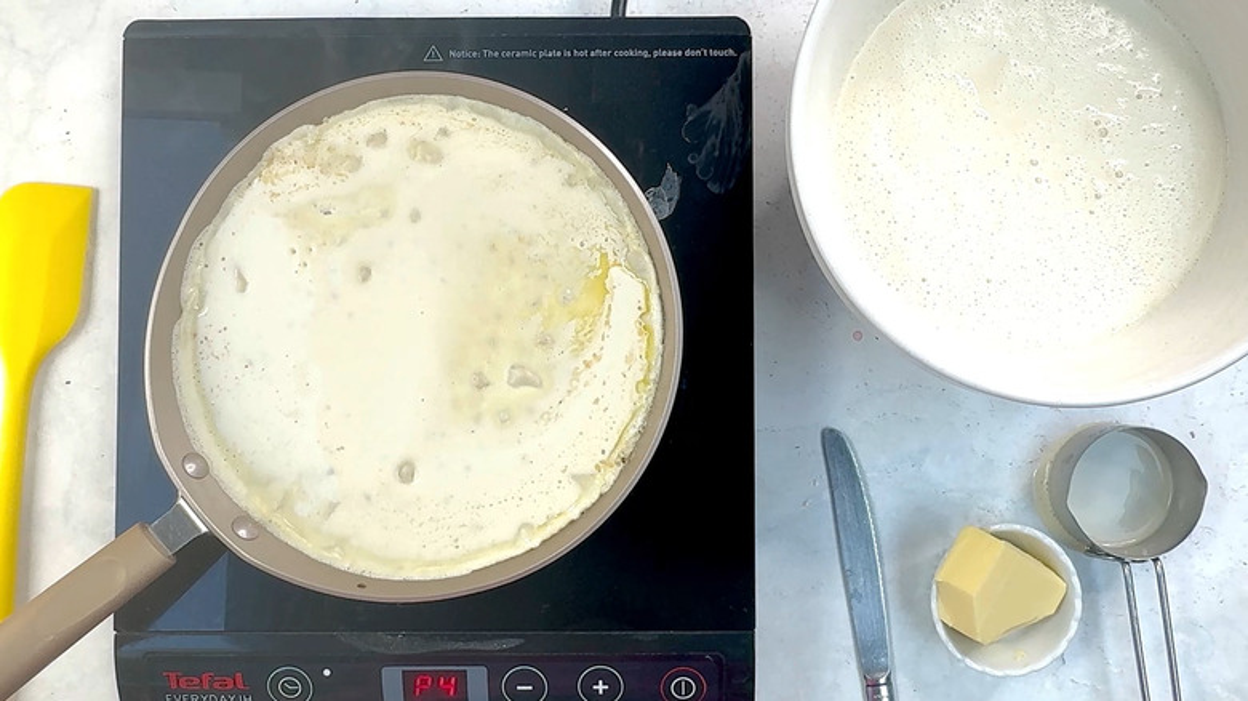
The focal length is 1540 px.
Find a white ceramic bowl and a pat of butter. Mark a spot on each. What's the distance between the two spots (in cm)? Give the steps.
White ceramic bowl: at (1032, 636), depth ≈ 71.0 cm
Pat of butter: at (994, 588), depth ≈ 68.7 cm
Difference in the image plane ≈ 3.5 cm
Depth difference = 71.0 - 68.7 = 2.3 cm
Total distance = √(difference in the image plane² + depth difference²) = √(3.5² + 2.3²) = 4.2 cm
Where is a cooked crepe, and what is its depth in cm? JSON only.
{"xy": [420, 336], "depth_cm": 67.4}
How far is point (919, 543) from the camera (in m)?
0.732
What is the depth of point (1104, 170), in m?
0.645
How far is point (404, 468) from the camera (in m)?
0.669
